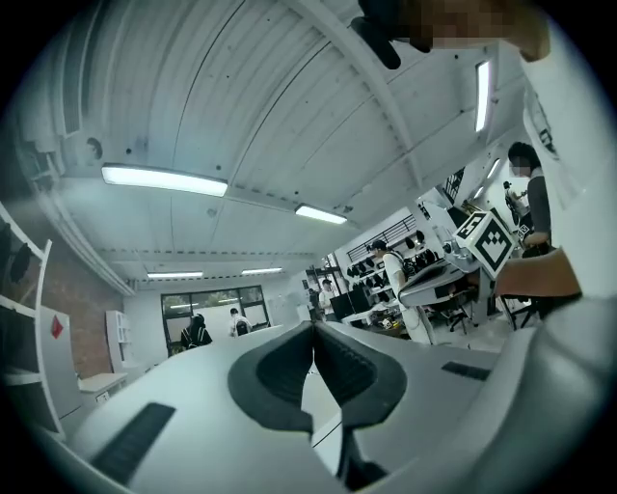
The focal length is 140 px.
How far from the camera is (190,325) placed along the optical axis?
167.7cm

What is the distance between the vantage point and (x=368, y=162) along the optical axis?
79.14 inches

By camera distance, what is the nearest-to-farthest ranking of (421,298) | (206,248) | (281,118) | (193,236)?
(421,298)
(281,118)
(193,236)
(206,248)

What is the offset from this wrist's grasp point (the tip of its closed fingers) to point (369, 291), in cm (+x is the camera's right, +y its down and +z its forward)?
(136.2, 94.4, 306.7)

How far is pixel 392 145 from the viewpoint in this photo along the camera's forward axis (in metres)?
1.763

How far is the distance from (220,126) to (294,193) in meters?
1.381

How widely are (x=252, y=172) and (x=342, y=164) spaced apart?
127.0 cm

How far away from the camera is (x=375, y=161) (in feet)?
6.650

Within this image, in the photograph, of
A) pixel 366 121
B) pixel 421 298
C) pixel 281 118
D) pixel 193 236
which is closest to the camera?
pixel 421 298

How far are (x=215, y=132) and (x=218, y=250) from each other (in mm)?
2511

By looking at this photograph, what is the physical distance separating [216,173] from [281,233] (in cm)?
188.0

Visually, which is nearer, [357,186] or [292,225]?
[357,186]

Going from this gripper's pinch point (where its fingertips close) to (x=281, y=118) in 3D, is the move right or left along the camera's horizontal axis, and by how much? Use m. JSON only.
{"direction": "left", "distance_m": 0.291}

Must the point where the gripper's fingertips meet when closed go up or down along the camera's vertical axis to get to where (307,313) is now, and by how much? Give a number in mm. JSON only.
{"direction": "down", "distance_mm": 2419}

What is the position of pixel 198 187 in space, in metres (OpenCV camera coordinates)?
(-1.048, -0.573, 1.103)

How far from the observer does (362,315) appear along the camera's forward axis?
8.022 ft

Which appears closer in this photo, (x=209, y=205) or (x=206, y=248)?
(x=209, y=205)

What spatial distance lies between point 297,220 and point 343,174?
4.174ft

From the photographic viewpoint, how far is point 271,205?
1.996 meters

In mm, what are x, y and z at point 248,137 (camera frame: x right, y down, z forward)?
(-636, -1138, 1208)

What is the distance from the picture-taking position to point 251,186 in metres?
1.812

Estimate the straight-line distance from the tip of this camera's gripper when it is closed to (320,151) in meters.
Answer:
2.013

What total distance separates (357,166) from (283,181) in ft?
3.798

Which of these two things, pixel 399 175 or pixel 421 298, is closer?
pixel 421 298

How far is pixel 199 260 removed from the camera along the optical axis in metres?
2.679

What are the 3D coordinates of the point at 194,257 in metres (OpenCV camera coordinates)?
(-2.479, 0.174, 2.627)

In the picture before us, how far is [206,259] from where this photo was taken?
2.804 metres
